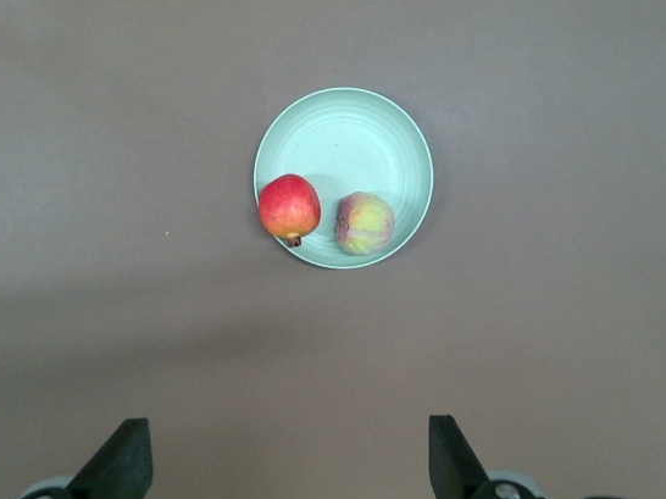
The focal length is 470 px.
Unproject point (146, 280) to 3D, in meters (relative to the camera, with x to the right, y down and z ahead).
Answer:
(-0.251, 0.041, 0.629)

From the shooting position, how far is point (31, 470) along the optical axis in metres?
0.663

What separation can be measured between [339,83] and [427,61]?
11.3cm

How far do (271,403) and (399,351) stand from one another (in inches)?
7.54

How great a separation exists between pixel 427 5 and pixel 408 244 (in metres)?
0.300

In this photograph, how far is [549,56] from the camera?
0.597m

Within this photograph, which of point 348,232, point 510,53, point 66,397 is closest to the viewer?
point 348,232

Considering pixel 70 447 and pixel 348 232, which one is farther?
pixel 70 447

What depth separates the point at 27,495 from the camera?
0.102 m

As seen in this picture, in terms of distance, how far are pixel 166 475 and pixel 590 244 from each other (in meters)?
0.669

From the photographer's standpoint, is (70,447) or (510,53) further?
(70,447)

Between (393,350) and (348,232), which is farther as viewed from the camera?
(393,350)

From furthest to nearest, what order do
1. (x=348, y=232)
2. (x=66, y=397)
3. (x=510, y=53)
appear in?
(x=66, y=397) > (x=510, y=53) > (x=348, y=232)

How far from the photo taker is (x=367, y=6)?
0.587 m

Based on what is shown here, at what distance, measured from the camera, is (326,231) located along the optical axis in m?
0.619

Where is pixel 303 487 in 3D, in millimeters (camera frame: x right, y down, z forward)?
(-43, 341, 670)

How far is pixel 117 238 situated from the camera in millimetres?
622

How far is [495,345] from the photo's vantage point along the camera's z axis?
0.645 metres

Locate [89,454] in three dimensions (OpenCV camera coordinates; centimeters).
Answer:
(-34.9, 29.4, 66.0)

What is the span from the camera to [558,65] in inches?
23.55

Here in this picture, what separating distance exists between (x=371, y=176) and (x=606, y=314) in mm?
369

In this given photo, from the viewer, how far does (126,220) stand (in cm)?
61.9

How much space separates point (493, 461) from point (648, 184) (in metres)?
0.428
